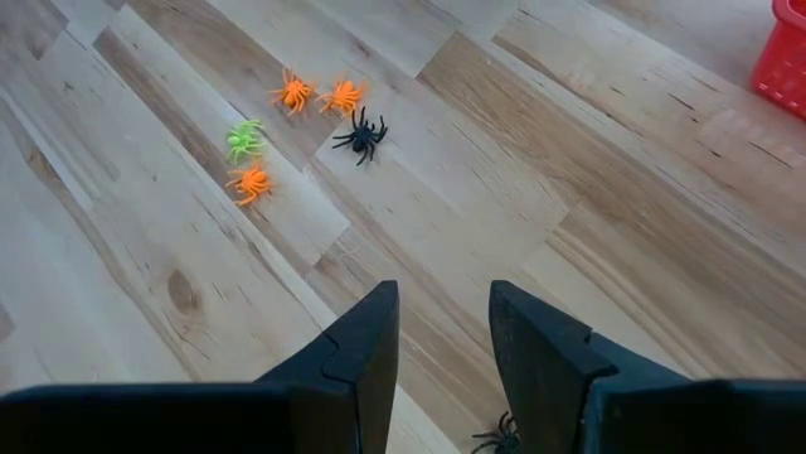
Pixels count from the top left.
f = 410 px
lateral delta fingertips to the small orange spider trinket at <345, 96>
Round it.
left: 2 inches
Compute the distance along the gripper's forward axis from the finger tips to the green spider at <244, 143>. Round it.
7 inches
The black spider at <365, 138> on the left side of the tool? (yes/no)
yes
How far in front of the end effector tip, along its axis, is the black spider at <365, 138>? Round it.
6 inches
